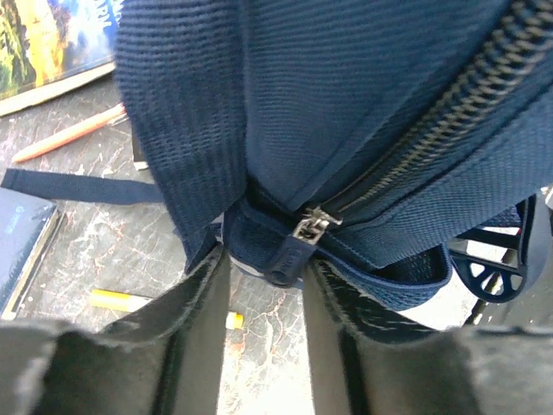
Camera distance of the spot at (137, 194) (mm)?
336 millimeters.
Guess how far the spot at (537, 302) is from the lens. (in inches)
13 inches.
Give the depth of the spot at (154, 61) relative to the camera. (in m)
0.07 meters.
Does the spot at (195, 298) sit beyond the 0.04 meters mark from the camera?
Yes.
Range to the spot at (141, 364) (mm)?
48 millimeters.
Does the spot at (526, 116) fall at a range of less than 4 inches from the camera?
Yes.
